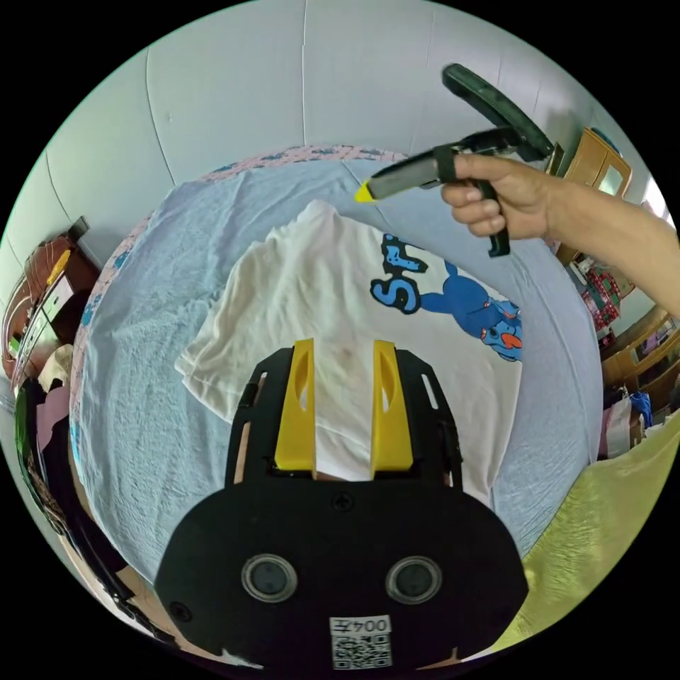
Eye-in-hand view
(1) Report the depth value at the surface at (518, 377).
Solution: 187 mm
(2) What's the straight distance from the surface at (189, 438) over to the surface at (430, 194)?
Solution: 656 mm
(3) Does the surface at (238, 315) or the surface at (430, 194) sit farther from the camera?
Solution: The surface at (430, 194)
(4) please estimate depth for the surface at (189, 438)
Solution: 162 mm
(5) Could you estimate how far the surface at (242, 229) is from the camera?
Solution: 295 mm
